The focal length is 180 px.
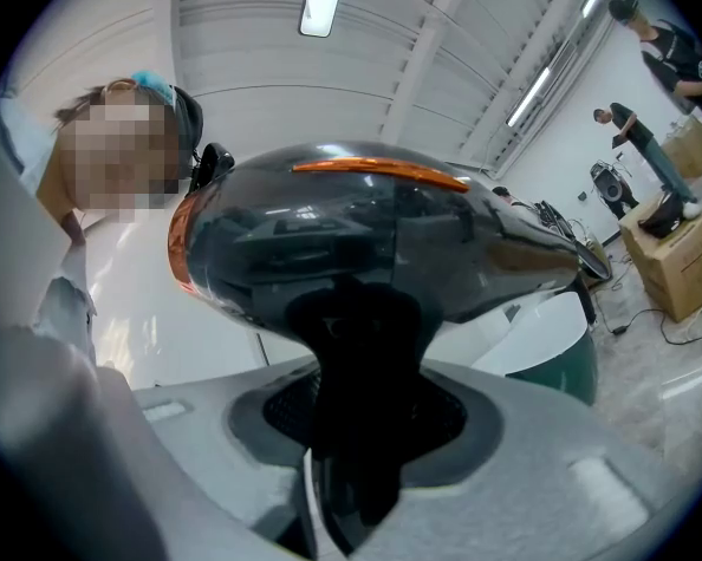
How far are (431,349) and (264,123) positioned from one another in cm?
231.1

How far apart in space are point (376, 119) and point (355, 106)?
0.332 m

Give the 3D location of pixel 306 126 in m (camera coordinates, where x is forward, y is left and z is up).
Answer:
(1.339, 0.447, 1.455)

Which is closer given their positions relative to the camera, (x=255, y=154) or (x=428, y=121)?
(x=255, y=154)

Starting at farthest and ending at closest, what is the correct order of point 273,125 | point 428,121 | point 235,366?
point 428,121 > point 273,125 > point 235,366

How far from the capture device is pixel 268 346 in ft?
3.235

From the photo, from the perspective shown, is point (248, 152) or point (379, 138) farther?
point (379, 138)

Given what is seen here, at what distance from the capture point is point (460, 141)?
218.2cm

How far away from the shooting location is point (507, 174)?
8.931 ft

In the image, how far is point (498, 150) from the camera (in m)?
2.557

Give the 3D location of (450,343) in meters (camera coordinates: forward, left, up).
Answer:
(1.277, -0.795, -0.516)

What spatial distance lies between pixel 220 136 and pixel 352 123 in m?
1.301

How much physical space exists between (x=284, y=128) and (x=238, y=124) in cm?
41.1

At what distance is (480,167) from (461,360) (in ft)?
12.151

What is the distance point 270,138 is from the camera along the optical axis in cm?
126.7

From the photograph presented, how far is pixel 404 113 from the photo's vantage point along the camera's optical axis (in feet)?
4.565

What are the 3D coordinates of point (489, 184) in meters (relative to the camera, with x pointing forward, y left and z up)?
(2.704, -2.799, 1.912)

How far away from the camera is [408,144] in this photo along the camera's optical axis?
6.560 ft

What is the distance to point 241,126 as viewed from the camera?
41.73 inches

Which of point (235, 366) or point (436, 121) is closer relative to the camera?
point (235, 366)

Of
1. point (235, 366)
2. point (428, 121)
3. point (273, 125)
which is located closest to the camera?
point (235, 366)

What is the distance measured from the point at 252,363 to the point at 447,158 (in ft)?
11.194

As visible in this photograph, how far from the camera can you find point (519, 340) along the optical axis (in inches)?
46.34
